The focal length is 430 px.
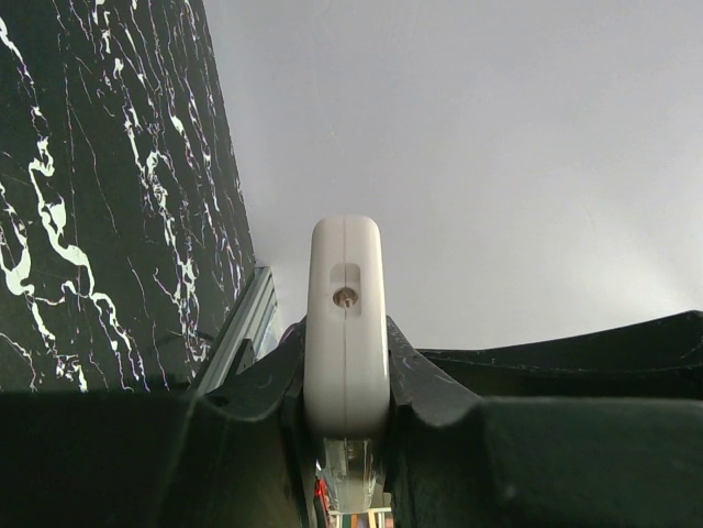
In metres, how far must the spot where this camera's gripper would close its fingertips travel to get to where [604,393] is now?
0.101

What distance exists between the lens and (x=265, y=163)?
69.7cm

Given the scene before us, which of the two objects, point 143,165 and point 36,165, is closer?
point 36,165

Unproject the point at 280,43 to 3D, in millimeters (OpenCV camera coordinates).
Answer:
(-107, -330, 626)

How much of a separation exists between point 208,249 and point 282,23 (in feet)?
1.175

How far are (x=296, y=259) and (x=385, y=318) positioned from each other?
693mm

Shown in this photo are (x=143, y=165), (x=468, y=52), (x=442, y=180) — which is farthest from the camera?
(x=442, y=180)

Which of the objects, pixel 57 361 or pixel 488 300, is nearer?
pixel 57 361

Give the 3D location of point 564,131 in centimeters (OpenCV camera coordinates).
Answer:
(33.6, -21.7, 67.7)

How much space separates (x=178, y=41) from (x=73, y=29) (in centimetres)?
19.3

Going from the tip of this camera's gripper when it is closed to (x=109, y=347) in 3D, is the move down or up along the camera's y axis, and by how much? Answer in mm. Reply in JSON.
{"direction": "down", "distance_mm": 36}

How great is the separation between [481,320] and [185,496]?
84.2 cm

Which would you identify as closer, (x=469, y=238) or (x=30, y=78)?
(x=30, y=78)

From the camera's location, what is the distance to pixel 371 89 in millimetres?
654

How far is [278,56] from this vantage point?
2.079ft

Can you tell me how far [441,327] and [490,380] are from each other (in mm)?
679

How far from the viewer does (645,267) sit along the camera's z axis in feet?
2.546

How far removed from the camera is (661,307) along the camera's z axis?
0.814 metres

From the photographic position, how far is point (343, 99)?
660 mm

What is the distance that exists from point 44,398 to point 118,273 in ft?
1.043

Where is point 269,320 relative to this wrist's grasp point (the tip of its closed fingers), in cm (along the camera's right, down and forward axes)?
(-14.4, 7.2, 60.0)

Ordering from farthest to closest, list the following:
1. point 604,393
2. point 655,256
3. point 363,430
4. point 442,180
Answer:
1. point 655,256
2. point 442,180
3. point 604,393
4. point 363,430

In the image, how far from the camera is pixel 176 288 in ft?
1.332

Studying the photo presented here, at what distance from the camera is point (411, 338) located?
33.44 inches

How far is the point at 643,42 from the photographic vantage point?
0.622 meters

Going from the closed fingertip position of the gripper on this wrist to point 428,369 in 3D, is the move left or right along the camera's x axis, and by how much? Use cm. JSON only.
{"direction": "right", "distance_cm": 1.9}

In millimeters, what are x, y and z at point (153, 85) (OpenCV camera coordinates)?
(-185, -169, 394)
